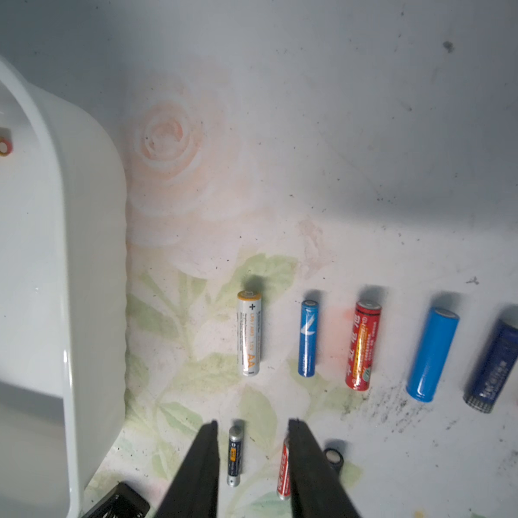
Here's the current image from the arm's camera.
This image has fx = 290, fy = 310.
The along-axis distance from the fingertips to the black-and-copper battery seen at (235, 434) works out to 3 in.
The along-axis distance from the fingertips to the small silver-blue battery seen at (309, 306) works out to 3 in.
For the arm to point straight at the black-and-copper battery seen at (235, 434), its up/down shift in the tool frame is 4 in down.
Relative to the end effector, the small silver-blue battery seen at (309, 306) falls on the right.
